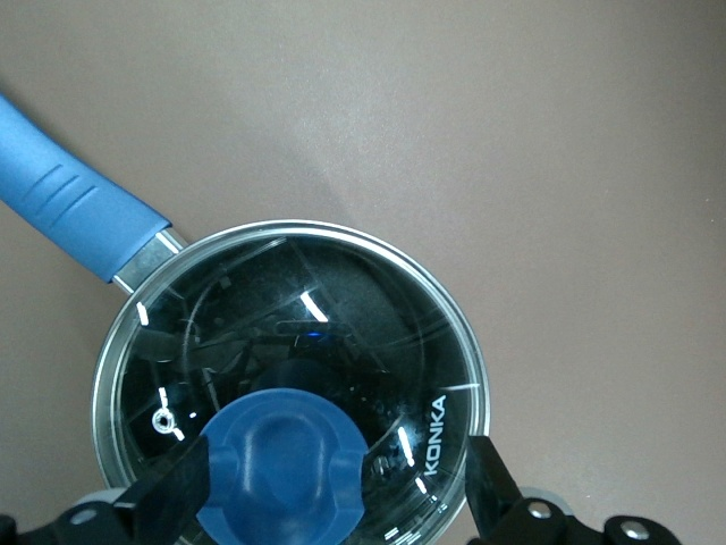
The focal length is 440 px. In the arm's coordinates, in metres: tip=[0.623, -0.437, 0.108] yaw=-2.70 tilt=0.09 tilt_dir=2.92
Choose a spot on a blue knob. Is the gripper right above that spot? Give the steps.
Blue knob: pixel (284, 466)
Where the gripper would land: (339, 443)
Error right in the picture ~ -0.019 m
Error up in the picture ~ 0.000 m
Picture right, in the arm's axes = (cos(yaw), sin(yaw)) = (cos(-2.70), sin(-2.70)) = (-0.904, -0.427)
Picture up, in the arm's axes = (-sin(yaw), cos(yaw)) = (0.427, -0.904)
Move = error right * picture right + error up * picture up = -0.019 * (-0.904, -0.427) + 0.000 * (0.427, -0.904) = (0.017, 0.008) m
Target = tip + move = (0.623, -0.437) + (0.017, 0.008) = (0.640, -0.429) m
Length of the move = sqrt(0.017**2 + 0.008**2) = 0.019 m
Lined up (within 0.02 m)? 0.019 < 0.02, so yes
